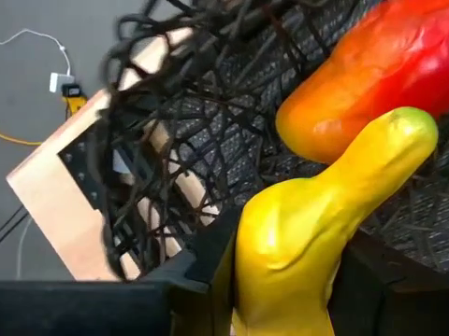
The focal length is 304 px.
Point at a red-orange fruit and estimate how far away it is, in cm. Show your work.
Pixel: (401, 70)
Opposite edges: (356, 24), (428, 112)
Apparent span = √((428 − 356)² + (112 − 24)²) = 114 px
Physical span ≈ 6.1 cm
Depth = focal length × physical span ÷ apparent span = 304 × 6.1 ÷ 114 = 16.3 cm
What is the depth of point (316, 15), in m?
0.179
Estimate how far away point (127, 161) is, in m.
0.232
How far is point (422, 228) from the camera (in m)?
0.210
